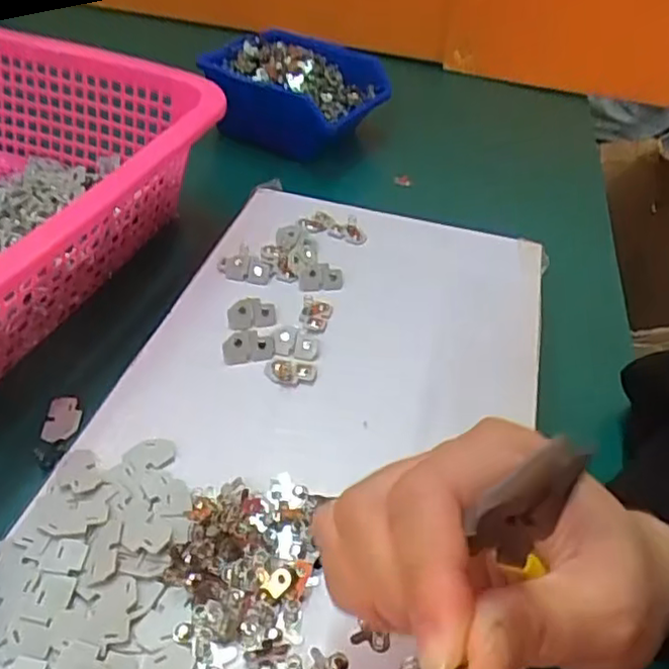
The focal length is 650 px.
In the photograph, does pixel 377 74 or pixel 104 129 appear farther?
pixel 377 74

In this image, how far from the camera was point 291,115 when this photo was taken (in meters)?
0.53

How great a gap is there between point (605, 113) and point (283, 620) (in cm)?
135.7

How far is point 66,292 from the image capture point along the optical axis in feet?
1.17

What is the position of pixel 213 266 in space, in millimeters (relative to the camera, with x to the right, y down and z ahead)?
(-74, -42, 403)

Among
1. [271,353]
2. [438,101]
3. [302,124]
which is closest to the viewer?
[271,353]

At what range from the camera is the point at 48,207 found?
1.289 feet

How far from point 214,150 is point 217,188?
64mm

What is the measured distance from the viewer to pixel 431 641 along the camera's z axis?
144mm

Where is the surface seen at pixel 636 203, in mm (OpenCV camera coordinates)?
(488, -212, 1059)

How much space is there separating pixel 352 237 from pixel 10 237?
0.674ft

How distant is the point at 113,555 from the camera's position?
0.826 ft

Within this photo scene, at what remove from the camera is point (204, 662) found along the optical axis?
0.754 ft

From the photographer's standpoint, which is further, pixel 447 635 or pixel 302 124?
pixel 302 124

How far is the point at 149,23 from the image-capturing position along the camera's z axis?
805 mm

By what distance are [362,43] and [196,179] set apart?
25.3 cm

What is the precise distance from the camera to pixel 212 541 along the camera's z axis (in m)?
0.26

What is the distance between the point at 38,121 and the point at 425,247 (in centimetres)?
30.6

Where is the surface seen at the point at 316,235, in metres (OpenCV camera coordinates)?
(-0.012, -0.065, 0.432)

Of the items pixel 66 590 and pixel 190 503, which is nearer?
pixel 66 590

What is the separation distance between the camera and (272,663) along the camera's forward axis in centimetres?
23.3

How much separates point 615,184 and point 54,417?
96.3cm

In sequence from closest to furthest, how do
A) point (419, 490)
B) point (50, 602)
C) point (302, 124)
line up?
point (419, 490) → point (50, 602) → point (302, 124)
